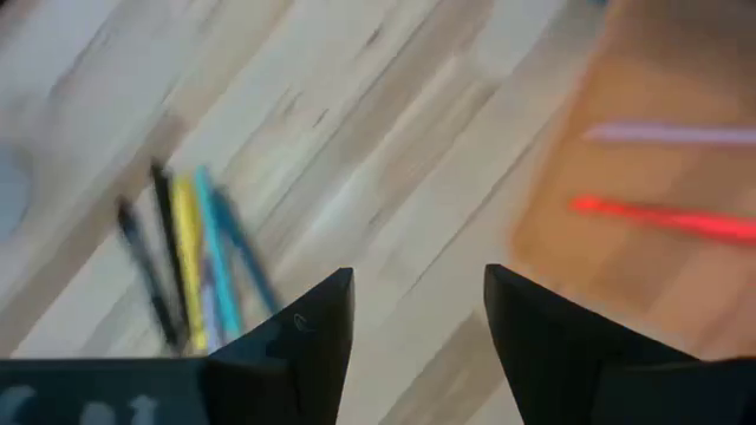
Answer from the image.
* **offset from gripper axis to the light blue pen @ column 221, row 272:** left: 136 mm / down: 88 mm
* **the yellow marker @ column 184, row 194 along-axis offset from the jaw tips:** 199 mm
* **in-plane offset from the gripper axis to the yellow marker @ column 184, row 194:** left: 170 mm / down: 33 mm
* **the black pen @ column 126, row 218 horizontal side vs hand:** left
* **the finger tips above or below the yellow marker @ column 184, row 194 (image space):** below
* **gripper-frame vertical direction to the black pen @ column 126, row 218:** down
